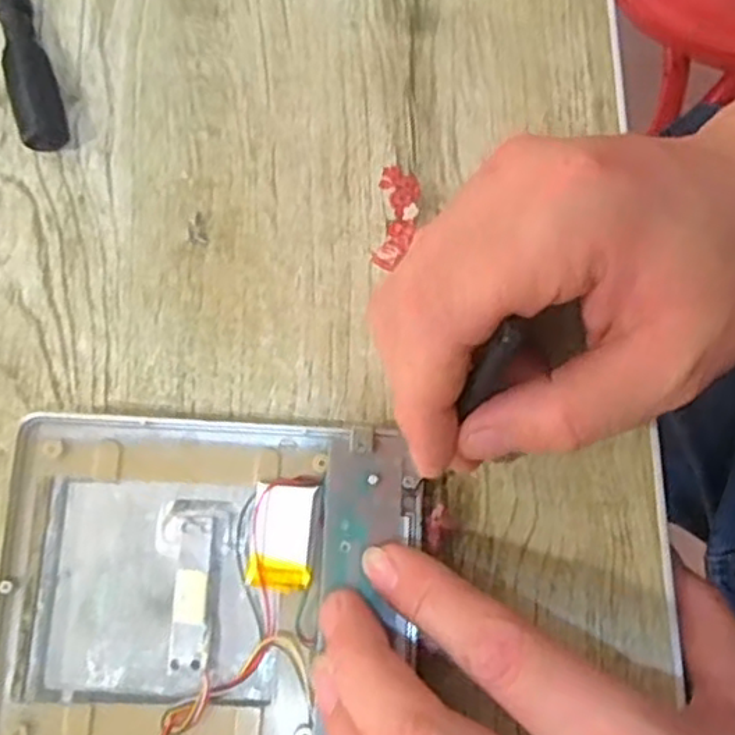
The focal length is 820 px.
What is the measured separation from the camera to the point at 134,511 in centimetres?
27.0

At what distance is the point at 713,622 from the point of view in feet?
0.826

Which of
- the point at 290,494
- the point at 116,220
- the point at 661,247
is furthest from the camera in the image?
the point at 116,220

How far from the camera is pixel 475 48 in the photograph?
0.977ft

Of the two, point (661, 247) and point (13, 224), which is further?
point (13, 224)

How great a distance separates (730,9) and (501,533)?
0.562 metres

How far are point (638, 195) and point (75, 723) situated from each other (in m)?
0.216

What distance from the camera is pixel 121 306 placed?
28.7 centimetres

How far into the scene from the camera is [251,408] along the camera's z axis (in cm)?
27.7

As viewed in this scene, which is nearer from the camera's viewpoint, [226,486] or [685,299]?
[685,299]

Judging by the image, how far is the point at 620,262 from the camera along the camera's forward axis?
195 mm

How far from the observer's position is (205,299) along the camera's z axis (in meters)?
0.286

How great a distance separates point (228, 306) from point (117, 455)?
0.200 ft

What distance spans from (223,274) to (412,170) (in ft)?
0.248

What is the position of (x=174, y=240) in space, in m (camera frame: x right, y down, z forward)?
(-0.066, -0.044, 0.290)

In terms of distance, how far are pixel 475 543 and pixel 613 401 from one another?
76 millimetres

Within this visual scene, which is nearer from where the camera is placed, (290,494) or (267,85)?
(290,494)

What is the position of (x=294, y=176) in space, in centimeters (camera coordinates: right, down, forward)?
(-2.5, -6.7, 29.3)

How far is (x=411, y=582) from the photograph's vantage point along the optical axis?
237mm

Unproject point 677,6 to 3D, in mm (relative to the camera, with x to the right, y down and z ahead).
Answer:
(247, -287, 640)

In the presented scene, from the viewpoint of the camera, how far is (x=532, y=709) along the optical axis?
0.684 feet

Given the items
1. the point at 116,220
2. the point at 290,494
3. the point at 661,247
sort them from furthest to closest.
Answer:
the point at 116,220 > the point at 290,494 > the point at 661,247

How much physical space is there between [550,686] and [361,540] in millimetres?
73
